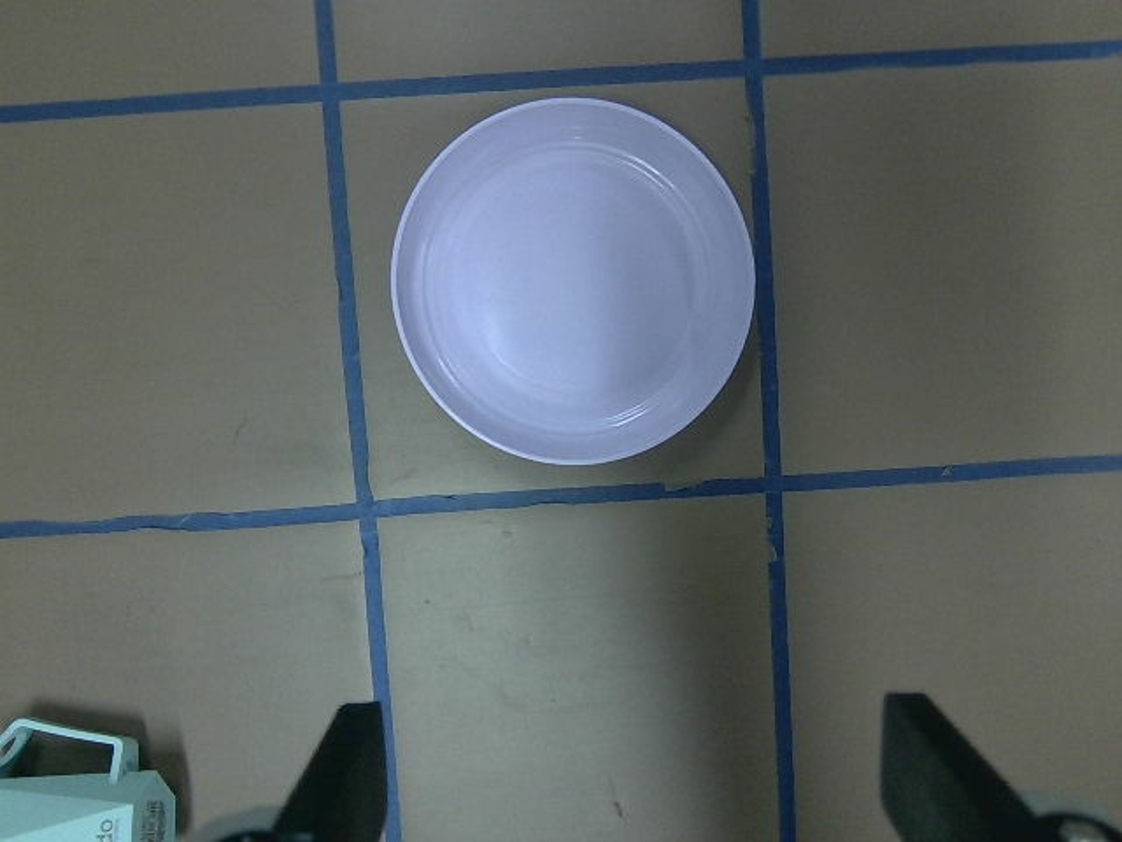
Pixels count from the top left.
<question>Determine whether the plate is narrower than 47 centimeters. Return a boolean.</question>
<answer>True</answer>
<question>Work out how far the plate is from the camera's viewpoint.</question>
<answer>46.9 centimeters.</answer>
